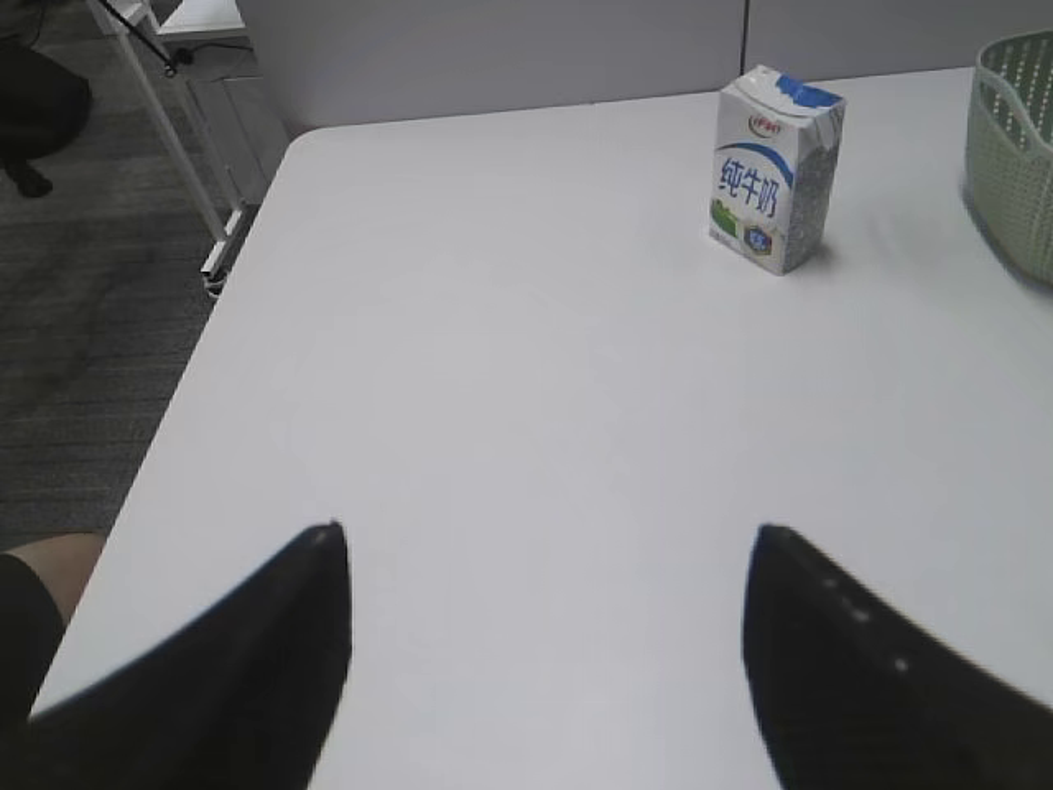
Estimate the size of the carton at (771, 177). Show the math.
Actual size: about 11.0 cm
Edges: (759, 264), (786, 75)
Size in the image = sqrt((786 - 759)^2 + (264 - 75)^2) = 191 px
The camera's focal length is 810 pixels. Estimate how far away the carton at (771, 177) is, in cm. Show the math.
Distance from the camera = focal length * actual size / size in the image = 810 * 11.0 / 191 = 46.6 cm
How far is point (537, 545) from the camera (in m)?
0.385
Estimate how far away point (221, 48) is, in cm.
122.9
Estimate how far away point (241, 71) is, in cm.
125.3
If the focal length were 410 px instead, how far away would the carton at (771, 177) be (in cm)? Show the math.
Distance from the camera = focal length * actual size / size in the image = 410 * 11.0 / 191 = 23.6 cm
